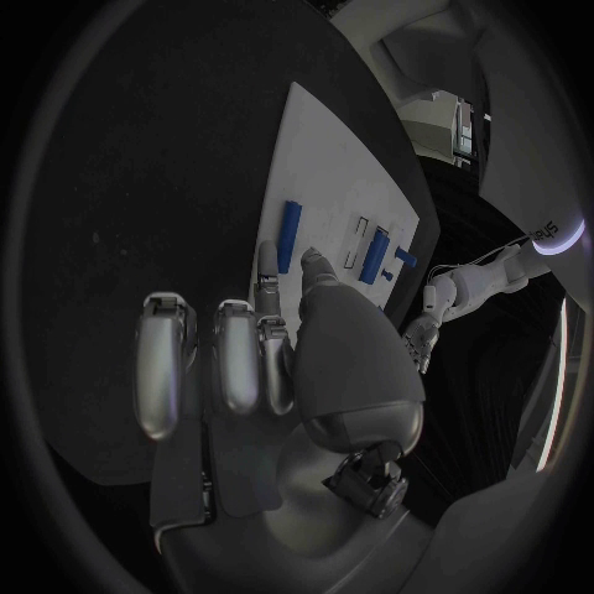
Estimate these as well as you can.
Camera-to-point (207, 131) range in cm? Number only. 8.1
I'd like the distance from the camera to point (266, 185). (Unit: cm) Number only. 12.1
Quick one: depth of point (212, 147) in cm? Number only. 8.8
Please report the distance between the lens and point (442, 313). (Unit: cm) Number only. 36.8
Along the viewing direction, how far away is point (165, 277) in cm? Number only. 10.7
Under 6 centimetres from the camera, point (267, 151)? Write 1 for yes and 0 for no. 0
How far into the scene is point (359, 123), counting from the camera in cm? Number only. 13.3
